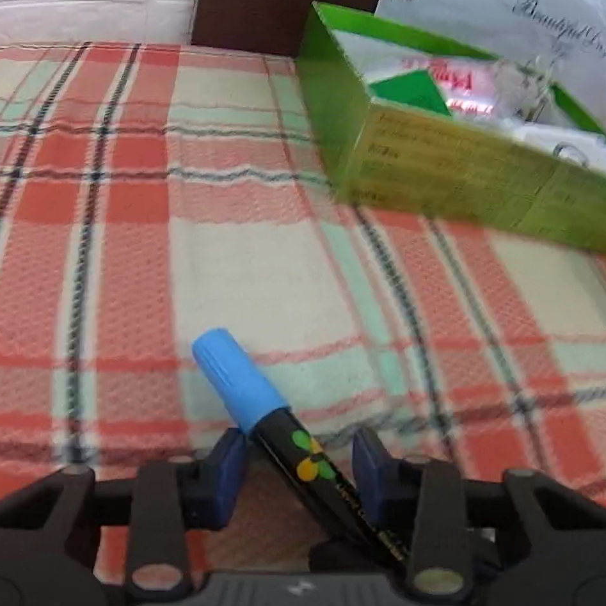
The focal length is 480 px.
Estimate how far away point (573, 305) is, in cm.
27.2
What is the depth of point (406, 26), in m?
0.355
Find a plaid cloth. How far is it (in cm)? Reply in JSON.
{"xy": [52, 235], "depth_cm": 20.3}
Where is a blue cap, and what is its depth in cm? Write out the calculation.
Pixel: (246, 390)
Edges: (215, 391), (255, 364)
Size in pixels = √((255 − 215)² + (391 − 364)²) = 48 px
Actual size ≈ 1.5 cm
Depth = focal length × actual size / size in pixels = 480 × 1.5 / 48 = 15.0 cm
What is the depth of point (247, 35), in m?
0.397
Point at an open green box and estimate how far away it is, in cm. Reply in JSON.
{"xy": [470, 172], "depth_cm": 25.4}
